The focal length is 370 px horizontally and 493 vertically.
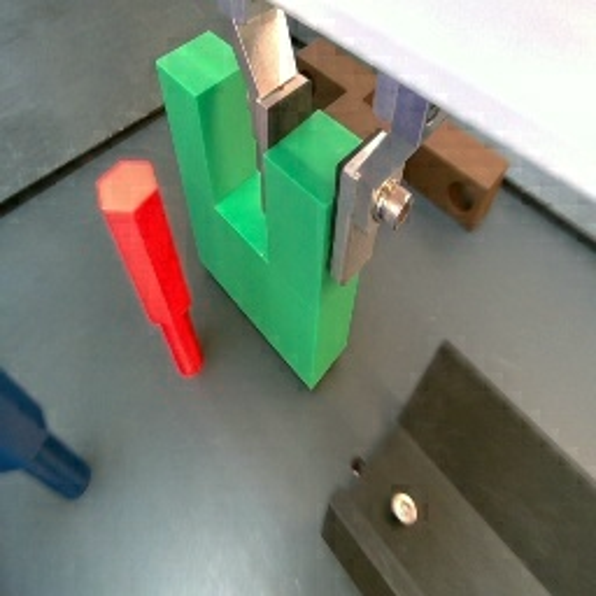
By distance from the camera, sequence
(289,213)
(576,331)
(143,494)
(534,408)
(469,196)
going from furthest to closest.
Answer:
(469,196)
(576,331)
(534,408)
(143,494)
(289,213)

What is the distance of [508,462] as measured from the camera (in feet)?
0.528

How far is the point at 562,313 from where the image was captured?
0.227 metres

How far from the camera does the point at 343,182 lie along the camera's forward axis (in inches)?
4.80

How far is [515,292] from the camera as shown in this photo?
0.234m

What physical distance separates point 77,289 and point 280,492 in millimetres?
163

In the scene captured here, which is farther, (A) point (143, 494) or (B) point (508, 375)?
(B) point (508, 375)

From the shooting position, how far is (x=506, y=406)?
0.161m

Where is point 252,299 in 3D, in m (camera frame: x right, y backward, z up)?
(-0.022, -0.214, 0.001)

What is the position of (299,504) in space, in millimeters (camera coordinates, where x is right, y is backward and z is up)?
(4, -177, -74)

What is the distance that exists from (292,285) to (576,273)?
0.202 m

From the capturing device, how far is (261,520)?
0.174 metres

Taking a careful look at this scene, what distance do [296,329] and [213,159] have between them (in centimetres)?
7.7

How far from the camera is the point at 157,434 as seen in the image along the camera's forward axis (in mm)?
193

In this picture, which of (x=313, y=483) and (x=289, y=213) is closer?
(x=289, y=213)

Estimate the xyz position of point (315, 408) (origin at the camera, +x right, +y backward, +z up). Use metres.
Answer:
(0.013, -0.199, -0.044)

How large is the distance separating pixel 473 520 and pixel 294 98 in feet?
0.531

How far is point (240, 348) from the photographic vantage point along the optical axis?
216 mm

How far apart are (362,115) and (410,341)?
132 millimetres

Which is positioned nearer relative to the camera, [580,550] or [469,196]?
[580,550]

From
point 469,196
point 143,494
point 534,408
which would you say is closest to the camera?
point 143,494

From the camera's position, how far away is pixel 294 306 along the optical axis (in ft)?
0.588
